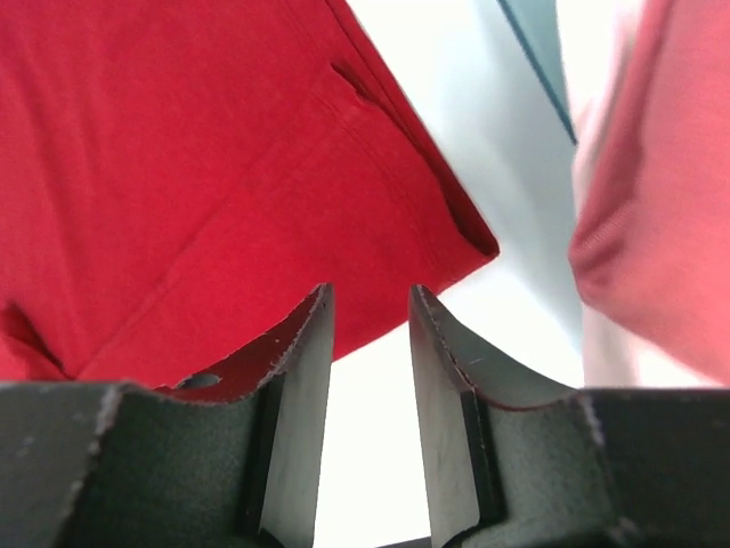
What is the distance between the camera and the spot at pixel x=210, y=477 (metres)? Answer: 0.049
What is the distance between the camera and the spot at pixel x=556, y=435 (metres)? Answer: 0.041
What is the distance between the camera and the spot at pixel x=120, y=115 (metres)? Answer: 0.296
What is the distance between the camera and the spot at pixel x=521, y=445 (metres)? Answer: 0.049
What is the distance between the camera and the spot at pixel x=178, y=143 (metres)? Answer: 0.283
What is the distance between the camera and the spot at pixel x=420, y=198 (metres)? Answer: 0.236
